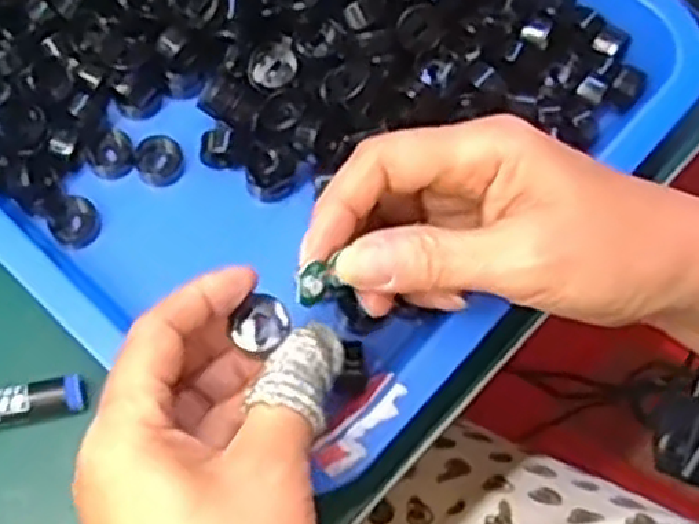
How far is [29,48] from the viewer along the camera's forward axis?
402 mm

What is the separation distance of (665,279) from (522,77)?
15.2cm

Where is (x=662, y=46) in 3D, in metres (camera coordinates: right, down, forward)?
(0.144, -0.100, 0.440)

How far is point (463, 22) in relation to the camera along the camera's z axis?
16.73 inches

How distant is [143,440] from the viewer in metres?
0.26

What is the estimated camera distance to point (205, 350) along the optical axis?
1.078 ft

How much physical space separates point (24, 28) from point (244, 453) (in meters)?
0.24

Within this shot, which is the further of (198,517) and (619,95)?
(619,95)

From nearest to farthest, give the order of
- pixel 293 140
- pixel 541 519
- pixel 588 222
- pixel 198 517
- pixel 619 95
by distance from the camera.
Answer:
pixel 198 517 < pixel 588 222 < pixel 293 140 < pixel 619 95 < pixel 541 519

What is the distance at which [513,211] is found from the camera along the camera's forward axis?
314 millimetres

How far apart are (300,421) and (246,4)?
0.21 meters

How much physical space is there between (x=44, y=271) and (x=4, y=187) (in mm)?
53

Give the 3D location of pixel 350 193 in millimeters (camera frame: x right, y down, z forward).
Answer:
(0, -23, 308)

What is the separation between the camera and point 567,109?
0.43 m

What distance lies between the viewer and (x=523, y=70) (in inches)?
16.95

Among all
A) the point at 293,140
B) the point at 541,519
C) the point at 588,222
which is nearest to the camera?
the point at 588,222

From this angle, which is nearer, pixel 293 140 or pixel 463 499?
pixel 293 140

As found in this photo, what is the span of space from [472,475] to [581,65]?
0.26 meters

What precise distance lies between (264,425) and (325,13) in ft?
0.65

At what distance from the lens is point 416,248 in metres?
0.31

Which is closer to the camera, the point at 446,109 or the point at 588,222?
the point at 588,222

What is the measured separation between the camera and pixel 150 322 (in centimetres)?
28.9

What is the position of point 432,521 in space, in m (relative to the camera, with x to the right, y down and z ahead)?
(0.047, 0.149, 0.563)
